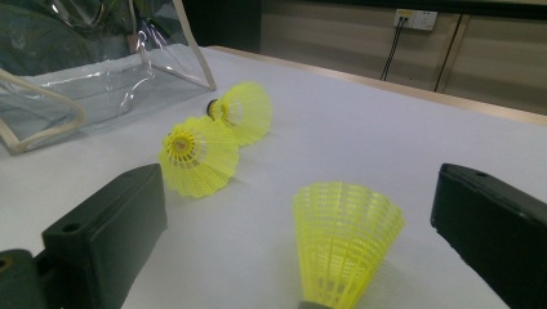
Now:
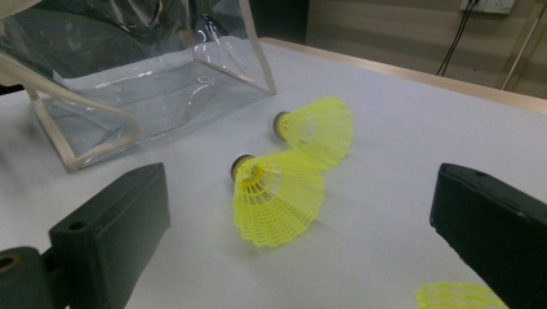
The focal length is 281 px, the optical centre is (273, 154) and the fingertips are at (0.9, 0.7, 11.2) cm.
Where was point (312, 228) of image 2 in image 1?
[231, 184]
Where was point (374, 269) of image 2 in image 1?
[277, 209]
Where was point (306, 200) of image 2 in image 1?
[224, 161]
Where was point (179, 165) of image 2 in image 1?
[121, 145]
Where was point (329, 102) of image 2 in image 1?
[249, 87]
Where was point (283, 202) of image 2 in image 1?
[207, 165]
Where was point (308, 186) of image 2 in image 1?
[226, 149]
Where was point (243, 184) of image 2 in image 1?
[174, 154]
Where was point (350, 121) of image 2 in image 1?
[269, 104]
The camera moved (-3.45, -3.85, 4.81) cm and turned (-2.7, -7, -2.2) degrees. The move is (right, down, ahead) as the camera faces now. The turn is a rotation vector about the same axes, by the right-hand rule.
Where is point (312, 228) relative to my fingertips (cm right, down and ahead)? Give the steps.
Same point in image 1: (231, 184)
Lens distortion: small
Corrected for the turn = (231, 184) rotated by (2.7, 7, 2.2) degrees = (265, 169)
Disparity in y = 169 − 228 = -59 px
Pixels from centre = 169 − 154 = 15 px
Depth = (focal length × move down − pixels from centre × move ahead) / disparity = (281 × (-3.85) − 15 × 4.81) / (-59) = (-1081.85 − 72.15) / (-59) = -1154 / (-59) = 19.6 cm
Right of the camera = (x − centre x) × depth / focal length = (312 − 273) × 19.6 / 281 = 2.7 cm
Down from the camera = (y − centre y) × depth / focal length = (228 − 154) × 19.6 / 281 = 5.2 cm
From the fingertips = (right, down, depth) − fingertips = (2.7, 5.2, 19.6) − (0.9, 0.7, 11.2) = (1.8, 4.5, 8.4) cm
Between the fingers? no
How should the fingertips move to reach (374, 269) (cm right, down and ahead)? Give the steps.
Same point in image 1: (277, 209)
Lens distortion: small
Corrected for the turn = (277, 209) rotated by (2.7, 7, 2.2) degrees = (310, 197)
Disparity in y = 197 − 269 = -72 px
Pixels from centre = 197 − 154 = 43 px
Depth = (focal length × move down − pixels from centre × move ahead) / disparity = (281 × (-3.85) − 43 × 4.81) / (-72) = (-1081.85 − 206.83) / (-72) = -1288.68 / (-72) = 17.9 cm
Right of the camera = (x − centre x) × depth / focal length = (374 − 273) × 17.9 / 281 = 6.4 cm
Down from the camera = (y − centre y) × depth / focal length = (269 − 154) × 17.9 / 281 = 7.3 cm
From the fingertips = (right, down, depth) − fingertips = (6.4, 7.3, 17.9) − (0.9, 0.7, 11.2) = (5.5, 6.6, 6.7) cm
Between the fingers? no
